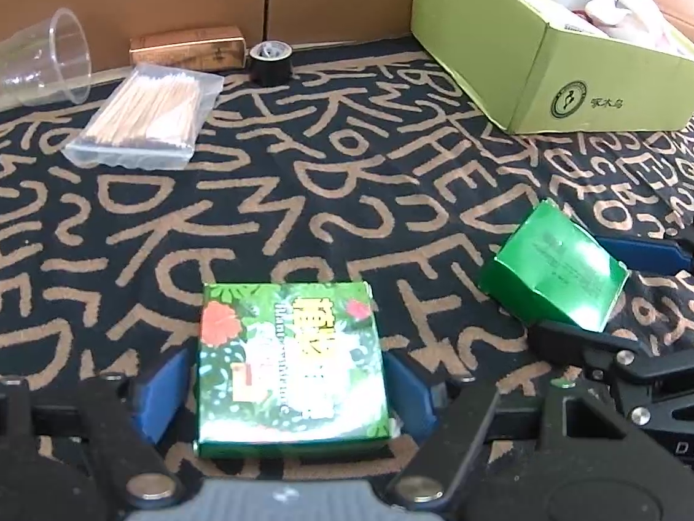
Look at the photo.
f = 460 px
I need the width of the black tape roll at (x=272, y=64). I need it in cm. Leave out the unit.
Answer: 3.1
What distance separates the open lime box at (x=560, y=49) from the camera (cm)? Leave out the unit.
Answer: 22.6
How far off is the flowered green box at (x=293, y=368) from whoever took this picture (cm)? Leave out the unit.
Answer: 13.9
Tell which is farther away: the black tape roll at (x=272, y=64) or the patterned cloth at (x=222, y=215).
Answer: black tape roll
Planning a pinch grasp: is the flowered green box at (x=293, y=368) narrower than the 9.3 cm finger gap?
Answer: yes
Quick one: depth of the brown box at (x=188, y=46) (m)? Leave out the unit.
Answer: 0.295
